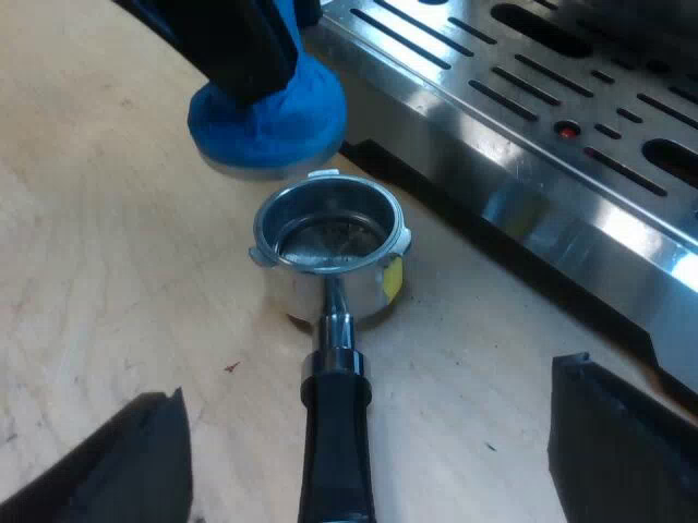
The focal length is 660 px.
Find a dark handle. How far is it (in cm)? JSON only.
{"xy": [335, 495], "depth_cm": 20.7}
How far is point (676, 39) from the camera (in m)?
0.32
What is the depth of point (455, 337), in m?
0.28
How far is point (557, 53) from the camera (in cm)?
31.0
